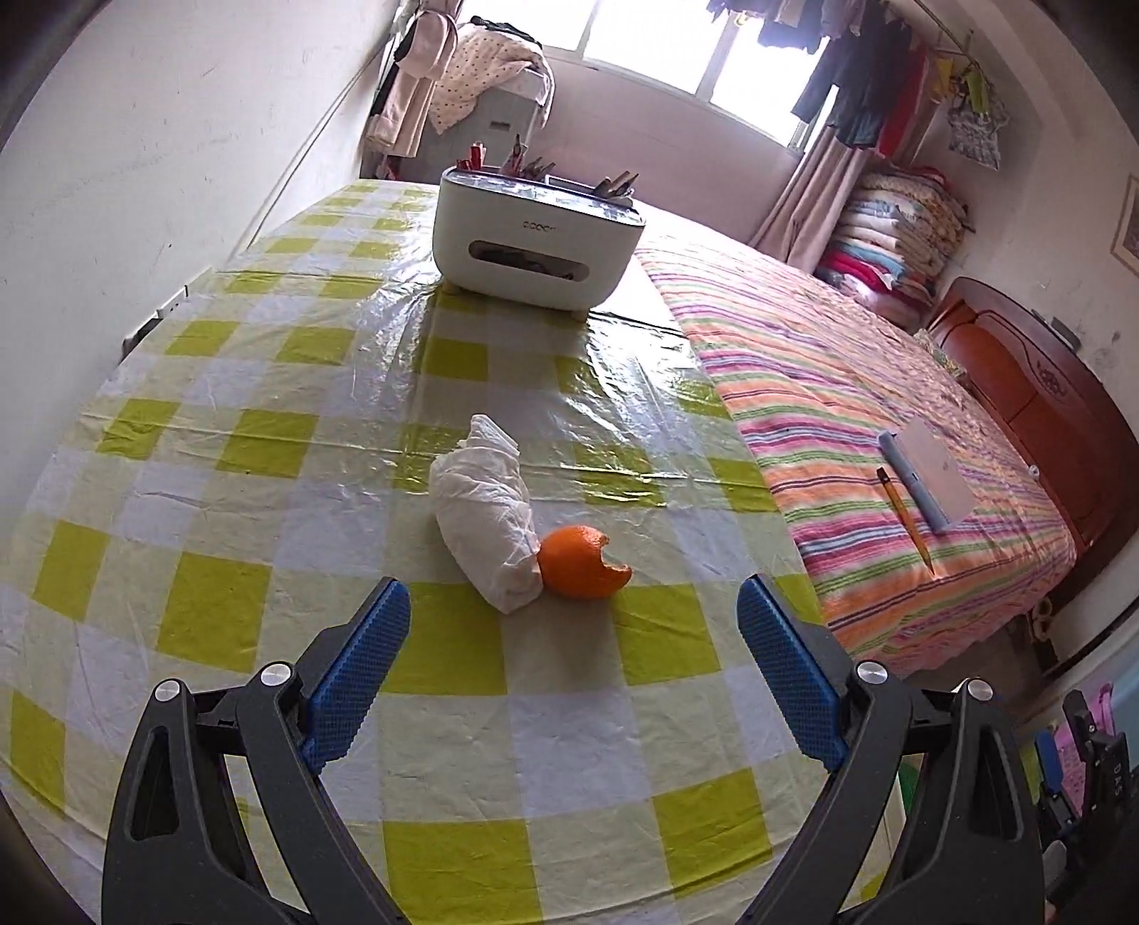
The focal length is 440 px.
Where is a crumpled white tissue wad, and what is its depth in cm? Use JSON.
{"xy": [488, 523], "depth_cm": 19.8}
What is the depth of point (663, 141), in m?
2.001
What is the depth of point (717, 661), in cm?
21.1
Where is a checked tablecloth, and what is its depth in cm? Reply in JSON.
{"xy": [235, 513], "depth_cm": 18.2}
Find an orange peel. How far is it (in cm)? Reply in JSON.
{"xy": [581, 561], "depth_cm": 20.0}
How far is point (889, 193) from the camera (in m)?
1.723
